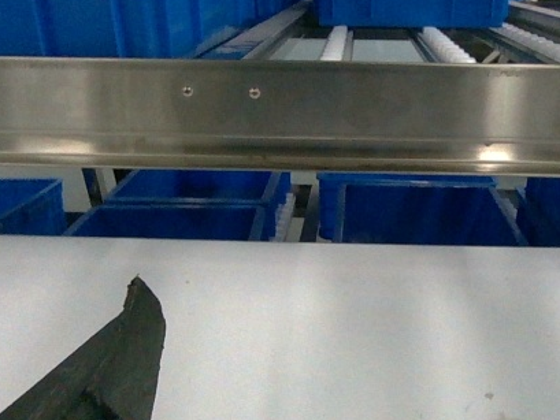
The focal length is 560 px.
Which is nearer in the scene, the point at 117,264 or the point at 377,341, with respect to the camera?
the point at 377,341

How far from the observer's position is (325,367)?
0.421 m

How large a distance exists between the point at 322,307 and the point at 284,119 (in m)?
0.166

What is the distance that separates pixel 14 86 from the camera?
0.487 m

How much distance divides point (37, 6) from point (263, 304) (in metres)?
0.312

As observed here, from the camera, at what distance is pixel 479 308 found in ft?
1.518

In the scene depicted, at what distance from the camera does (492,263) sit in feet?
1.679

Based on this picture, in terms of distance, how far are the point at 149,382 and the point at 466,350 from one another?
374 millimetres

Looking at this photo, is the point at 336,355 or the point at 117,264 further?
the point at 117,264

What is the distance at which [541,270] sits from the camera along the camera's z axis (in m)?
0.497

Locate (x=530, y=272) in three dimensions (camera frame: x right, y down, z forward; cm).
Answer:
(23.6, 6.0, 49.6)

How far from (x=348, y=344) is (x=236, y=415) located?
4.06 inches

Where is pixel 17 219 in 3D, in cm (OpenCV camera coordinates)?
(-61.9, 2.1, 139.2)

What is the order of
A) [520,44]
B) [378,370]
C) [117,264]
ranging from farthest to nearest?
[520,44] > [117,264] > [378,370]

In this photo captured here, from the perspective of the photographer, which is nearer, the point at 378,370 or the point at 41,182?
the point at 378,370

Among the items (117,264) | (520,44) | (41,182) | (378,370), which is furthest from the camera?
(41,182)

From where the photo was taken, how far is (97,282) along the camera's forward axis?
525 millimetres

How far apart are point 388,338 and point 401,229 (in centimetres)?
84.2

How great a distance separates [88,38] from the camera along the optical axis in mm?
484

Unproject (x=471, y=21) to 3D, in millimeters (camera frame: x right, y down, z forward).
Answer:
(326, -323, 892)

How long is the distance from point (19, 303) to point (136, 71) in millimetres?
226

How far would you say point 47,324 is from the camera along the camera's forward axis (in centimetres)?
48.3

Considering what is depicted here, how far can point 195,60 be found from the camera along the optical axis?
18.08 inches
